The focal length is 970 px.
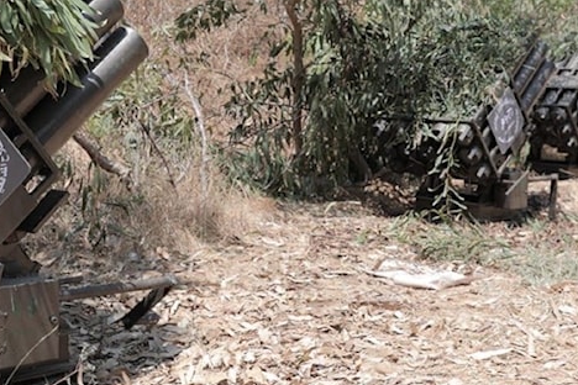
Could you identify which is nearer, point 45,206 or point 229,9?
point 45,206

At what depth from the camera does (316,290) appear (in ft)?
19.5

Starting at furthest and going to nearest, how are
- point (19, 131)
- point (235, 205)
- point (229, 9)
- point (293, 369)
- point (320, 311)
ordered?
point (229, 9)
point (235, 205)
point (320, 311)
point (293, 369)
point (19, 131)

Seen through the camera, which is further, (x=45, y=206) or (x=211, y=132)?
(x=211, y=132)

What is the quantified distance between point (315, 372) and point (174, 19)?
5.14 m

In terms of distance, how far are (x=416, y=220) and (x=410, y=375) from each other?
3299 millimetres

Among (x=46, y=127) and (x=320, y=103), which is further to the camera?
(x=320, y=103)

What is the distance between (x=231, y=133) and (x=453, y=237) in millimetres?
2494

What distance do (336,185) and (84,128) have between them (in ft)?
7.97

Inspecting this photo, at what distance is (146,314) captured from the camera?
514 cm

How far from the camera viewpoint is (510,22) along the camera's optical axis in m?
8.56

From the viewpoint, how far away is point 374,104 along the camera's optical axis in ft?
27.4

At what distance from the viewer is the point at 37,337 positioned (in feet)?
12.8

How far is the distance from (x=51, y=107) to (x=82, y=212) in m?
2.80

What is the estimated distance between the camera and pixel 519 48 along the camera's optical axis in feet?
27.5

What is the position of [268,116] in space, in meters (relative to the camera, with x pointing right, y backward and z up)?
(-0.19, -8.94, 0.70)

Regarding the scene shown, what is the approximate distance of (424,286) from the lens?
6.11m

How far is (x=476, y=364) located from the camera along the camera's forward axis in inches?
187

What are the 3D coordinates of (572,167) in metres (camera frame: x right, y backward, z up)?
(3.25, -11.37, 0.29)

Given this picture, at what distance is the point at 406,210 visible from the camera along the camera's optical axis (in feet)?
27.7

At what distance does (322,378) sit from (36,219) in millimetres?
1512

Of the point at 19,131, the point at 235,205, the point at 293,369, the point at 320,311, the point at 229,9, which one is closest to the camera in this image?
the point at 19,131

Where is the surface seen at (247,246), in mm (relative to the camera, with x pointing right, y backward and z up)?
(-296, -6890, -381)
